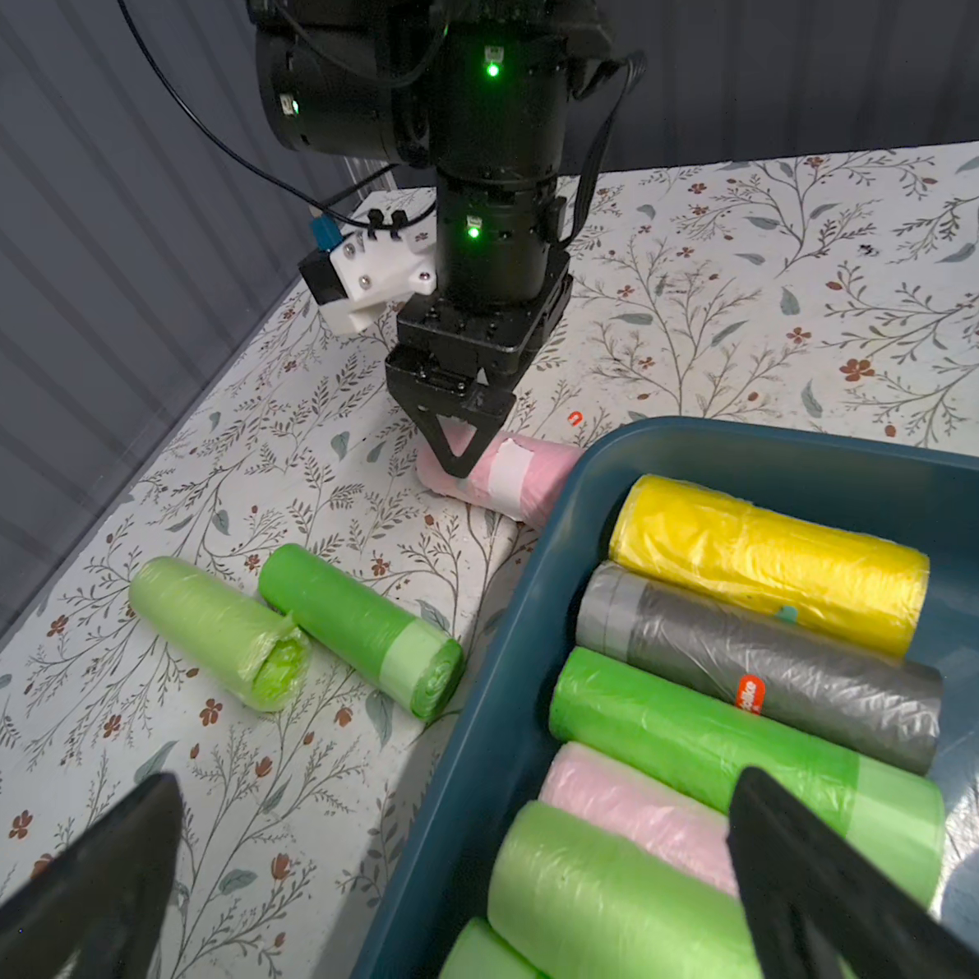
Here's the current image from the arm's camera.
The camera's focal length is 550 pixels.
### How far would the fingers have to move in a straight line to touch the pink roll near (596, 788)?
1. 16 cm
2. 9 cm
1.

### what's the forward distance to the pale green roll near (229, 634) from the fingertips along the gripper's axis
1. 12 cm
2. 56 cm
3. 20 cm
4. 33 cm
3.

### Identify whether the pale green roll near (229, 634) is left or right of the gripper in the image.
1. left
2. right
1.

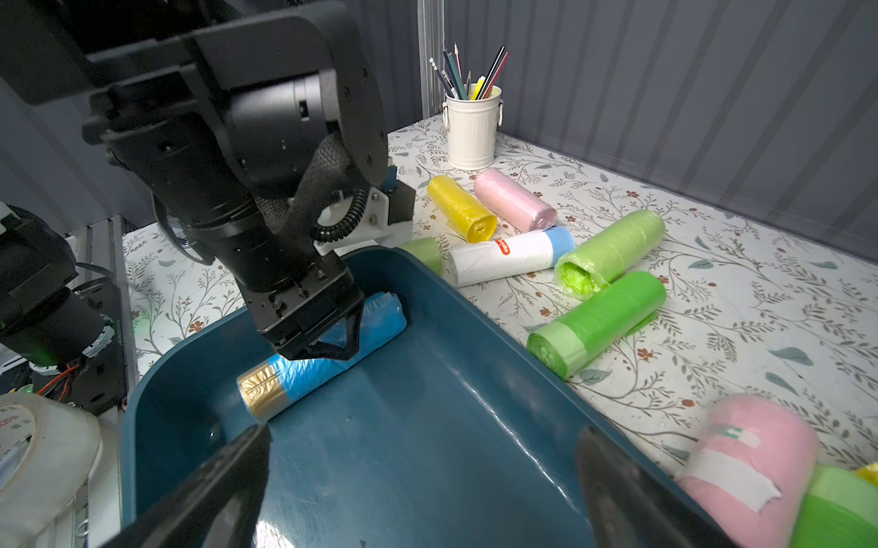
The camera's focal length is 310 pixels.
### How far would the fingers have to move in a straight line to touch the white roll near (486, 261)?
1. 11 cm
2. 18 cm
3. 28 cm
3.

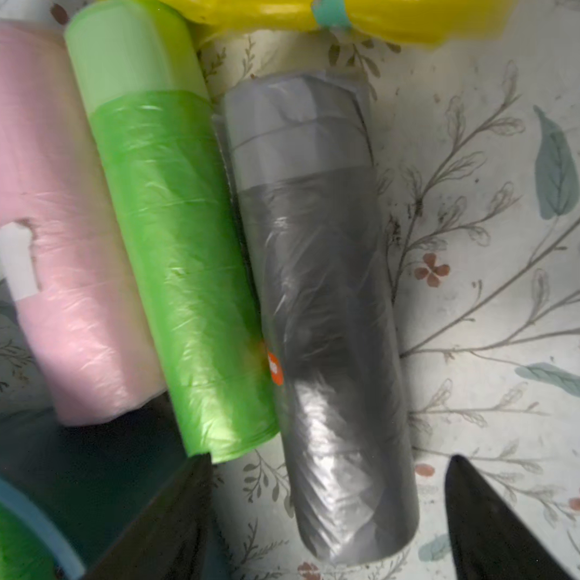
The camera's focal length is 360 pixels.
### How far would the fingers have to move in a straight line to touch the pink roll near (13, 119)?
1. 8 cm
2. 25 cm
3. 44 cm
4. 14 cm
4.

